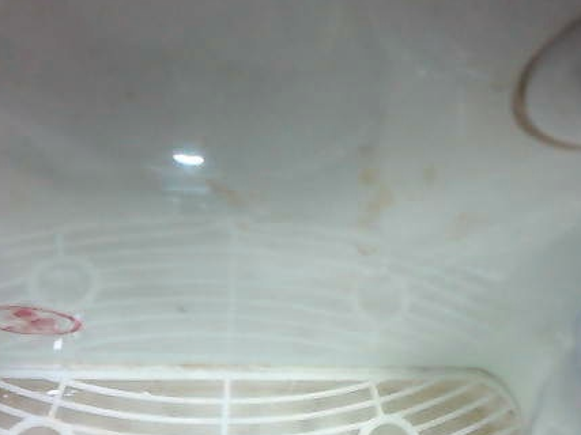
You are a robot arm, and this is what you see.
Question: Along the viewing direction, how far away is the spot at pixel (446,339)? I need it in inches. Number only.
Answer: 7.8

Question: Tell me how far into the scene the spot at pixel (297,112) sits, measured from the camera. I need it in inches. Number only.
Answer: 3.6

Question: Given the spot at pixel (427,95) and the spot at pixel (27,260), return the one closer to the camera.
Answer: spot at pixel (427,95)

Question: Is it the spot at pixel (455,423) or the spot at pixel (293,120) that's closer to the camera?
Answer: spot at pixel (293,120)

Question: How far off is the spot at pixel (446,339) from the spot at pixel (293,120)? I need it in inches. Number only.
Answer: 5.1

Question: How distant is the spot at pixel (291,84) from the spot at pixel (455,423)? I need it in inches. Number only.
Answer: 7.3

